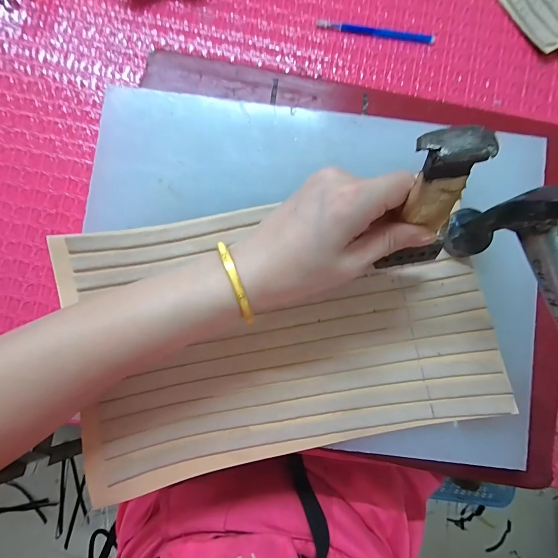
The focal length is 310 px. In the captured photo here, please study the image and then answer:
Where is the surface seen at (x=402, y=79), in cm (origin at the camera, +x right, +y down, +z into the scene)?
(11.8, -19.0, 29.3)

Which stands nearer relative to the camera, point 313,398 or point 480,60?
point 313,398

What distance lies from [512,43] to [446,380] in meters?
0.32

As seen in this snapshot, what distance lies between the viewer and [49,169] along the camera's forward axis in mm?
281

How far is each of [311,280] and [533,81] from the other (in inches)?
12.54

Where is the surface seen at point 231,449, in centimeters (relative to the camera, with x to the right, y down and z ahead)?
(-3.6, 12.8, 23.0)

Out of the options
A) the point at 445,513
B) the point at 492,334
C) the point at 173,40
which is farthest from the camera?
the point at 445,513

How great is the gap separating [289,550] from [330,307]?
0.19 meters

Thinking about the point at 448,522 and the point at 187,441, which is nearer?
the point at 187,441

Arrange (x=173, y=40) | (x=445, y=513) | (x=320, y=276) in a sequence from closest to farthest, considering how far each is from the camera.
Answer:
(x=320, y=276) < (x=173, y=40) < (x=445, y=513)

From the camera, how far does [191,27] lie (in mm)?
293

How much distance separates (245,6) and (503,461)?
1.488 ft

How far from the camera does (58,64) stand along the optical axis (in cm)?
29.0

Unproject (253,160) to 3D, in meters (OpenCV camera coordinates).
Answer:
(-0.020, -0.094, 0.244)

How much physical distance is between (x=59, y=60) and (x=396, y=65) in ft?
1.05

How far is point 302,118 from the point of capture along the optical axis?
0.811ft

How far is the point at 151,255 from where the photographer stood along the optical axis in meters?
0.23

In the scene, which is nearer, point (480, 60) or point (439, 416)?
point (439, 416)

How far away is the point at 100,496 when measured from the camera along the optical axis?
0.21 m

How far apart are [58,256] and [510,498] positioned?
51.29 inches

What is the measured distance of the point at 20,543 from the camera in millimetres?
1034

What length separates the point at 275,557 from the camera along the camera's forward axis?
230 mm

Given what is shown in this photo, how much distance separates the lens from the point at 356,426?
0.23 meters
